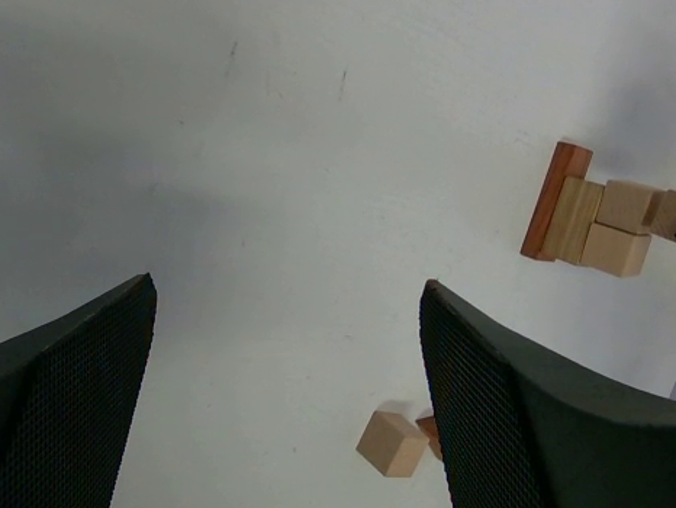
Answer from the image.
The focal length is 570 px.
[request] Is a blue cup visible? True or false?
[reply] False.
